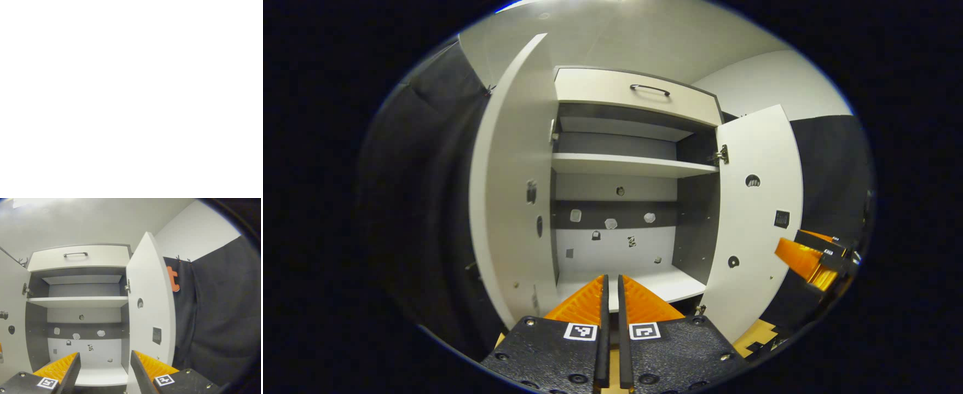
- What distance separates the point at column 100, row 276 from the camera?
a. 53.5 centimeters
b. 116.8 centimeters
- a.
- Is the point at column 60, row 318 nearer to the point the photo was taken from than the shoe cabinet located at column 82, row 255?
a. Yes
b. No
- b.
- For this image, is the point at column 79, row 277 less than 100 centimeters away from the camera?
a. No
b. Yes
- b.
- Which of these is closer to the viewer: the point at column 37, row 252 or the point at column 172, row 323?
a. the point at column 172, row 323
b. the point at column 37, row 252
- a.
- is the camera less than 90 centimeters away from the point at column 82, row 268
a. No
b. Yes
- b.
